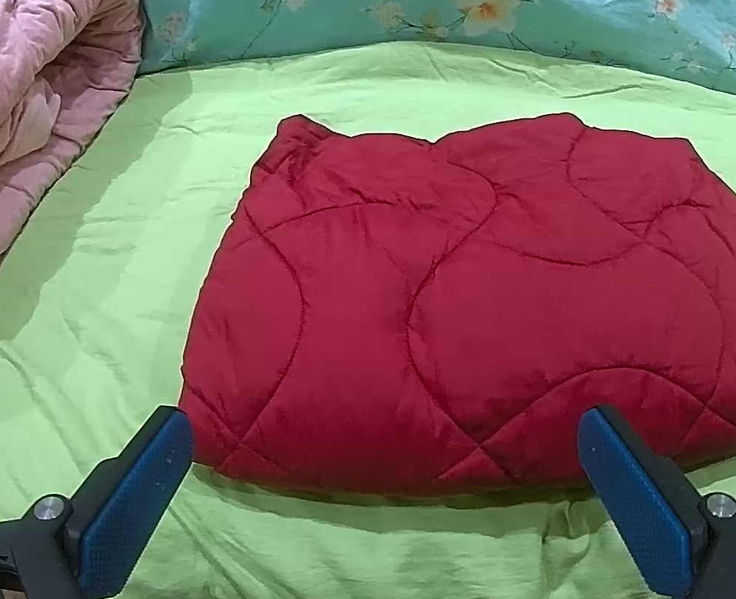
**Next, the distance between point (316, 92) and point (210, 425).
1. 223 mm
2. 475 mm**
2

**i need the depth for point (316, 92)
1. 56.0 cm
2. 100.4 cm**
1

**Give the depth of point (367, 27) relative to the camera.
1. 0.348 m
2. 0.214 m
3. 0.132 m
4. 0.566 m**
4

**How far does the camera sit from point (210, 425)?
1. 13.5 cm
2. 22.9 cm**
2

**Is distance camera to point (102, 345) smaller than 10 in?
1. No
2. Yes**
1

